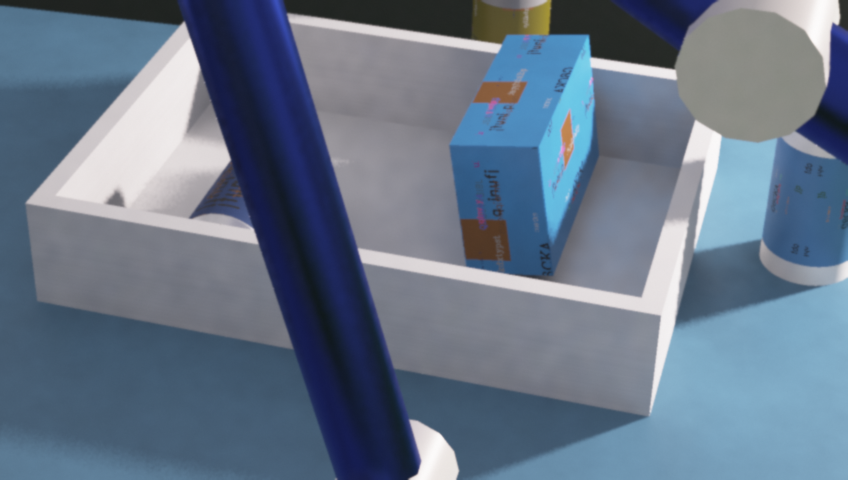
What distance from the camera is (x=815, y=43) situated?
1.993ft

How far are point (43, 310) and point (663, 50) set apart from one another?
774 mm

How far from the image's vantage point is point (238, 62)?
0.70 meters

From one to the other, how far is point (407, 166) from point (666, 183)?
7.39 inches

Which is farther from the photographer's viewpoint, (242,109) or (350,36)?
(350,36)

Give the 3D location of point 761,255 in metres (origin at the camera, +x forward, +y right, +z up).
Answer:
(1.204, 0.229, -0.011)

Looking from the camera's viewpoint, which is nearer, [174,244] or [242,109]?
[242,109]

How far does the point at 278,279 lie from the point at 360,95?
23.66 inches

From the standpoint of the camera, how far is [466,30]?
173.7 cm

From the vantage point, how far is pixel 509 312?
3.447 ft

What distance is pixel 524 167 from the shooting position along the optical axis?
3.686 ft

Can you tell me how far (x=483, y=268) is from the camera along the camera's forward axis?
3.852 feet

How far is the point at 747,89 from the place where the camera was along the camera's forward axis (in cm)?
62.2

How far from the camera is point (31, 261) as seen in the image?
1.19 m

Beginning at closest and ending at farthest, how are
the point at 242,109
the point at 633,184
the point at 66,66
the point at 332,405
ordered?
1. the point at 242,109
2. the point at 332,405
3. the point at 633,184
4. the point at 66,66

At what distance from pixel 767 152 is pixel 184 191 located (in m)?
0.43

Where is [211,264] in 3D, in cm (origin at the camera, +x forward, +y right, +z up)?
(109.2, -13.1, -1.5)
